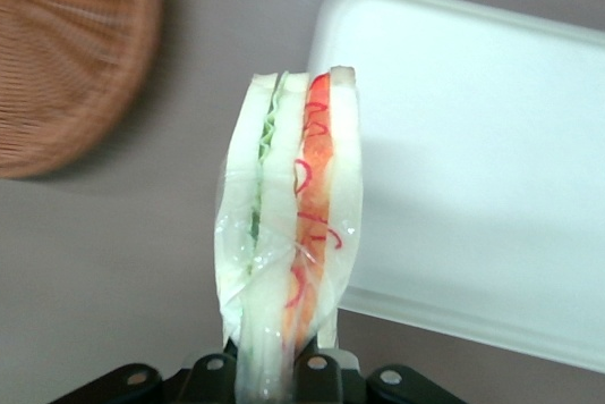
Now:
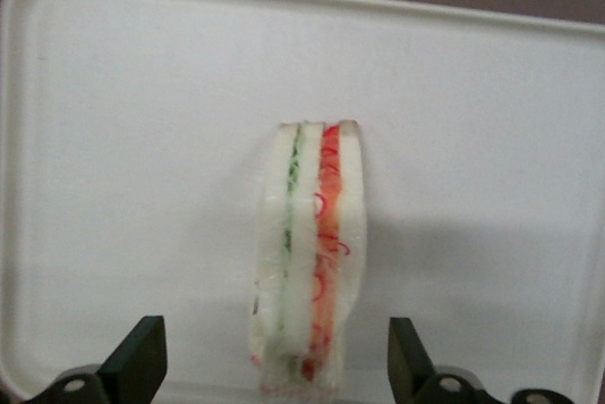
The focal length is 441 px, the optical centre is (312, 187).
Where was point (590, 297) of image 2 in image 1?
out of view
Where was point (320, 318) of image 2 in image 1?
moved
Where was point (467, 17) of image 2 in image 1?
out of view
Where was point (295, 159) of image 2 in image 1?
moved
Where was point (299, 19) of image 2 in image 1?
[542, 44]
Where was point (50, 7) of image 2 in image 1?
[355, 12]
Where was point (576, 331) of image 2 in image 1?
out of view
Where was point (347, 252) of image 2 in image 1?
moved
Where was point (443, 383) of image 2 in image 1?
on the gripper
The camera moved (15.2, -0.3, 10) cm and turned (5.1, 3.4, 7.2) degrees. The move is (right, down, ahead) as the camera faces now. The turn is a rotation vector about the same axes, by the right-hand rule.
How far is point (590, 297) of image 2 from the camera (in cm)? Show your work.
Match in image 1: out of view, so can't triangulate
Depth by eye: about 27.6 cm
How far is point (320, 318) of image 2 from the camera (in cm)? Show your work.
Match in image 1: it moved, so can't triangulate
Depth by eye: about 20.3 cm
